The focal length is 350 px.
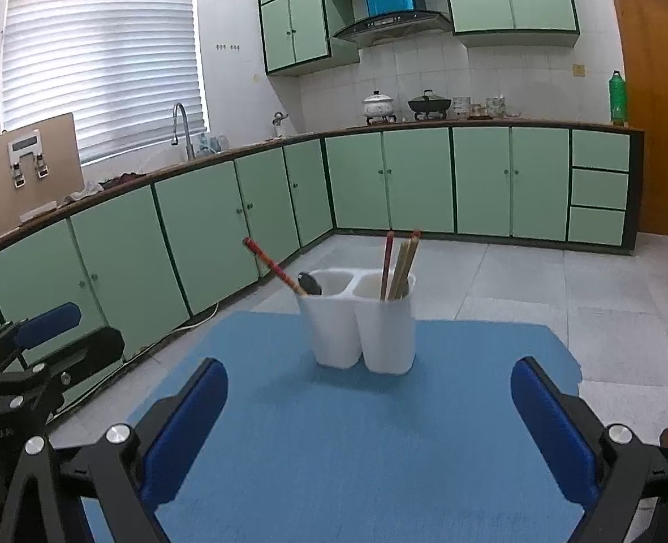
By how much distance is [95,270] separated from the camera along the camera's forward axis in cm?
119.2

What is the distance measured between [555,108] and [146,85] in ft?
8.819

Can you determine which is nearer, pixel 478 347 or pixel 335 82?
pixel 478 347

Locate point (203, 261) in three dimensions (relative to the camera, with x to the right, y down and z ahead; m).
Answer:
(-0.657, -0.050, 1.655)

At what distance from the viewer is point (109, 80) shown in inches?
58.09

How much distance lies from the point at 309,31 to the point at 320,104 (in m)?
0.755

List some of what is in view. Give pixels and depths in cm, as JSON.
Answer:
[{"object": "mat", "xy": [369, 461], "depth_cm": 32.5}]

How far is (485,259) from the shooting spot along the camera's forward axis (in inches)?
72.72

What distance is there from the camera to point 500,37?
1.602 m

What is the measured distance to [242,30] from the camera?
2.164m

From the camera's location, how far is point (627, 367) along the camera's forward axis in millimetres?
859

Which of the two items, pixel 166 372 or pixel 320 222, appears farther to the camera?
pixel 320 222

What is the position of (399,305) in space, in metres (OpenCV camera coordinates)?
(0.076, 0.039, 0.396)

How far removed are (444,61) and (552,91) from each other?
2.678 ft

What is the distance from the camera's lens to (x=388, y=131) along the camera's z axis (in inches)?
81.86

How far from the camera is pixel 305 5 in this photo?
202.1cm

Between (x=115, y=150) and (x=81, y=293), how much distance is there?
94.7 cm

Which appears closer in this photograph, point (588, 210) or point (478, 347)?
point (478, 347)
